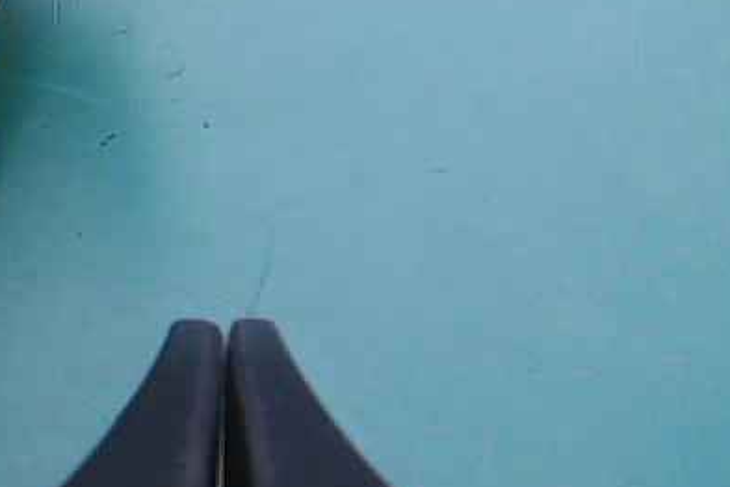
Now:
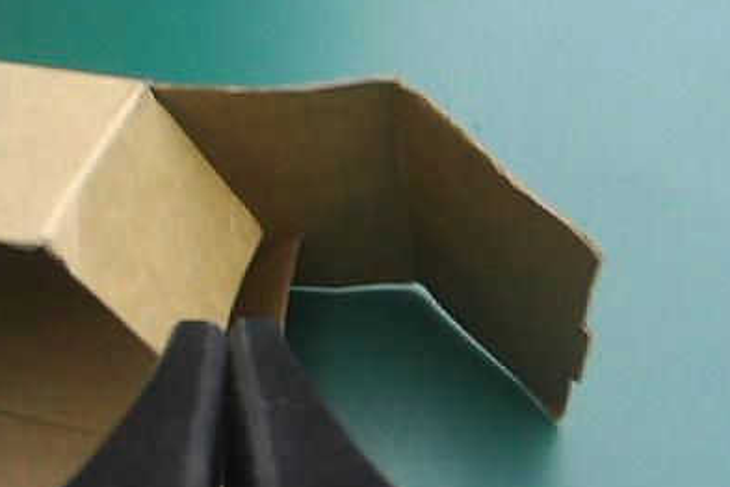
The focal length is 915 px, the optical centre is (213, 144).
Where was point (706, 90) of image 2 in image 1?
out of view
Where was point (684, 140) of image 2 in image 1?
out of view
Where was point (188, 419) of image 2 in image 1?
on the gripper
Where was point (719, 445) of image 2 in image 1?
out of view
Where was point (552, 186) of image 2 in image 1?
out of view
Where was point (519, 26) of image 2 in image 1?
out of view
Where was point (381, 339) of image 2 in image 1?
out of view
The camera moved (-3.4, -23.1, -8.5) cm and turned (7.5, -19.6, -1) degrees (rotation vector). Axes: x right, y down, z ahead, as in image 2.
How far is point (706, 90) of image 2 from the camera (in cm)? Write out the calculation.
Match in image 1: out of view, so can't triangulate
Estimated depth ≈ 55.4 cm
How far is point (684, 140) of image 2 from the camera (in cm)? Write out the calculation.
Match in image 1: out of view, so can't triangulate
Estimated depth ≈ 53.5 cm
